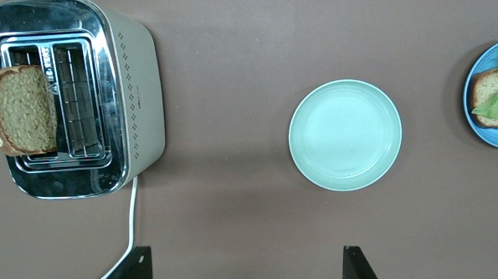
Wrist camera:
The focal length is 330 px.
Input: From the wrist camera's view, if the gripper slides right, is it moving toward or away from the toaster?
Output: Away from
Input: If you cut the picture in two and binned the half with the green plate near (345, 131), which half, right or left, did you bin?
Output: Right
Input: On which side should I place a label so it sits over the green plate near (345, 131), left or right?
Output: Right
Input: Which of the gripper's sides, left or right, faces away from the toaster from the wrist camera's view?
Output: Right
